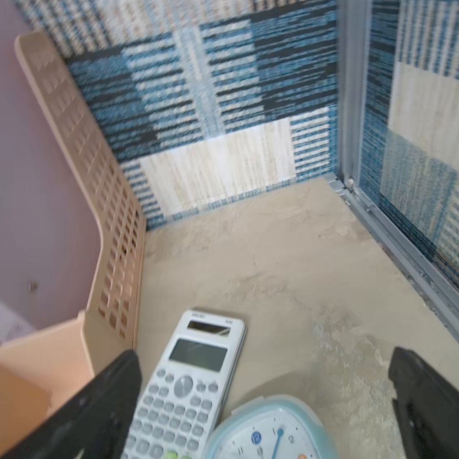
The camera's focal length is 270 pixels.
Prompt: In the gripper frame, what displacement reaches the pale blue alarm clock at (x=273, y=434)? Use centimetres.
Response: 0.3 cm right, then 15.1 cm down, then 5.7 cm forward

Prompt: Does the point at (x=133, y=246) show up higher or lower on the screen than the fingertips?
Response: higher

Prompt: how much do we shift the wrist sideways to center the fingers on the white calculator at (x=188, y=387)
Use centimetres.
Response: 7.8 cm left

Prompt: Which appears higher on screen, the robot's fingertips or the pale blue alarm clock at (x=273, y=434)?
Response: the robot's fingertips

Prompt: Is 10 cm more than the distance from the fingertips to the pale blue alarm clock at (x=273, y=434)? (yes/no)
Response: no

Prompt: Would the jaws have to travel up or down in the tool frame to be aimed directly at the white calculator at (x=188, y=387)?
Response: down

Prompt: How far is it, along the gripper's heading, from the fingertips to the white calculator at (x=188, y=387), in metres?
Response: 0.102 m

